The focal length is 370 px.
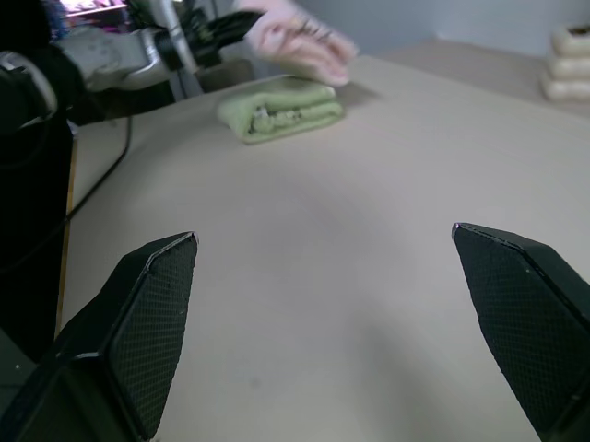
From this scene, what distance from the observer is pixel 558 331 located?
0.062 metres

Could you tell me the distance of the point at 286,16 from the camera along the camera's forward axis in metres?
0.453

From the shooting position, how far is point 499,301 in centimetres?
8.0

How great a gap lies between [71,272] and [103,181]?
0.162 meters

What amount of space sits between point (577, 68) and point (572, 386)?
56.3cm

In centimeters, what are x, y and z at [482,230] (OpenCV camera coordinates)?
(4.7, 0.3, 9.0)

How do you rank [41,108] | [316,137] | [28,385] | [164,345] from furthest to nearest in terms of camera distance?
[316,137], [41,108], [164,345], [28,385]

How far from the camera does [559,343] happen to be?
62 millimetres

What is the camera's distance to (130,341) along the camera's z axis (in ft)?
0.201

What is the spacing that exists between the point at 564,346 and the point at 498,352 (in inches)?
0.85

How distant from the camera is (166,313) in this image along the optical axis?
0.249 feet

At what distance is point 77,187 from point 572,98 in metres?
0.654

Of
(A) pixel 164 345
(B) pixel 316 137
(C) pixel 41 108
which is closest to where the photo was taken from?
(A) pixel 164 345

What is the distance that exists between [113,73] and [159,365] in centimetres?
43.8

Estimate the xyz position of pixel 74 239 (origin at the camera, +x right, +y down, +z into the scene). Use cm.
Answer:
(-22.1, 2.2, 36.6)

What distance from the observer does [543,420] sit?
0.066m

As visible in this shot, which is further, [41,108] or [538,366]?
[41,108]

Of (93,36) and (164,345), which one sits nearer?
(164,345)

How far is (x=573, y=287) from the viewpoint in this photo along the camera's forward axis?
6.3cm

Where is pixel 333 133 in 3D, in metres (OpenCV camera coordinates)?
(0.056, -0.115, 0.491)

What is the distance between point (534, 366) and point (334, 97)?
0.483 meters

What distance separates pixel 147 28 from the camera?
440 millimetres

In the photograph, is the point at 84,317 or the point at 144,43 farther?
the point at 144,43
